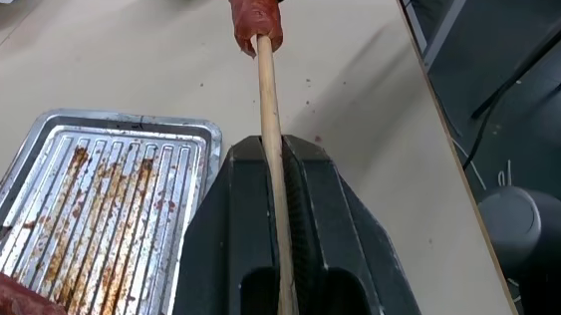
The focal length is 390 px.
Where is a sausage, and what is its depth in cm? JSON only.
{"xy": [255, 7], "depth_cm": 14.1}
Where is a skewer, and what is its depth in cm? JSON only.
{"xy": [268, 113], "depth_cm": 10.2}
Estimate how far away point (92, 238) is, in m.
0.229
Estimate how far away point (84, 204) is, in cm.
24.3
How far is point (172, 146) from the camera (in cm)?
28.4
